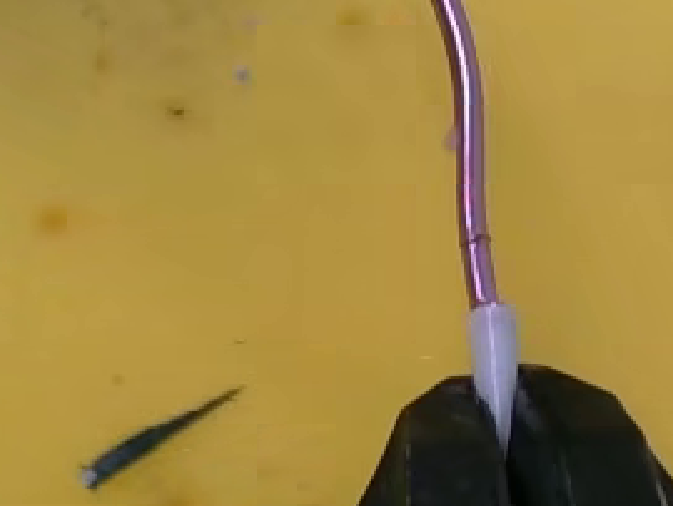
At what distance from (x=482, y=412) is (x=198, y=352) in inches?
2.06

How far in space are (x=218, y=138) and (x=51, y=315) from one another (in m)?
0.035

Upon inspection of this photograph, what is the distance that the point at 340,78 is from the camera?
5.88 inches

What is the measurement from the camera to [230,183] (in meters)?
0.141

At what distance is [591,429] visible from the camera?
0.080 m

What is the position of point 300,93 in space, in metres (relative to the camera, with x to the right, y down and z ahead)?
(-0.005, -0.024, 0.148)

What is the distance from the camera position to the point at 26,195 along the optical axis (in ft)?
0.460

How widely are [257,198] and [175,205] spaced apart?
11 mm

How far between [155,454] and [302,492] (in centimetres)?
1.9

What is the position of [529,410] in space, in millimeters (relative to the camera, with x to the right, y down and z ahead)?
(17, 14, 87)

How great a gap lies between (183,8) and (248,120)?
2.4 centimetres

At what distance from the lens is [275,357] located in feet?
0.420

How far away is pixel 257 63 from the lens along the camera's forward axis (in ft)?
0.496

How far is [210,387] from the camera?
0.414ft

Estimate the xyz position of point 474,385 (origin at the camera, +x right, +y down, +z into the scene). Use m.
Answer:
(0.014, 0.013, 0.095)

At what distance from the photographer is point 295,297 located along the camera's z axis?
132mm

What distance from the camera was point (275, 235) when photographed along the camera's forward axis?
0.448 feet
